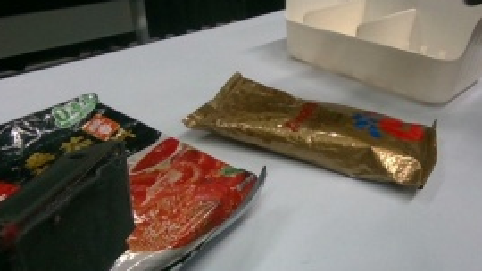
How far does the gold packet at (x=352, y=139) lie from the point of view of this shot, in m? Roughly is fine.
0.29 metres
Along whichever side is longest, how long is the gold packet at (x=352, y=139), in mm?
193 millimetres
